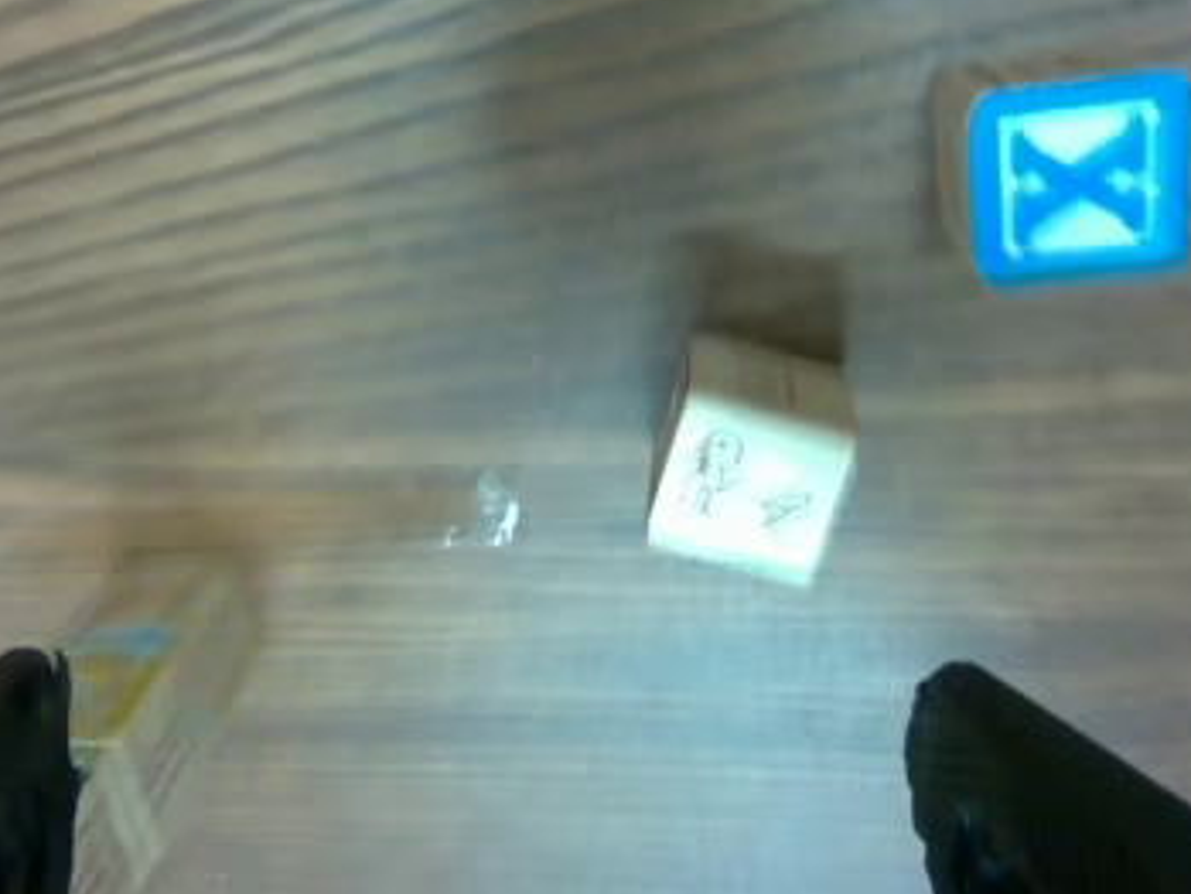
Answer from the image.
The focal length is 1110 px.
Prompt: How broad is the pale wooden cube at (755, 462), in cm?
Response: 3.2cm

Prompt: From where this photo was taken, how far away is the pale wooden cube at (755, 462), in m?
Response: 0.187m

